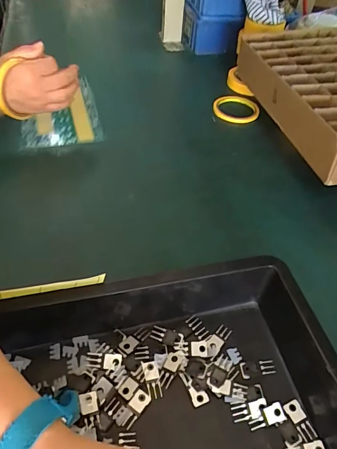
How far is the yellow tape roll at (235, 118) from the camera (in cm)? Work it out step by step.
Edge pixels: (212, 108), (259, 112)
Physical span ≈ 9.6 cm
Span in the image = sqrt((259 - 212)^2 + (112 - 108)^2) = 47 px
Focal length ≈ 350 px
Depth = focal length * physical span / span in the image = 350 * 9.6 / 47 = 71.5 cm
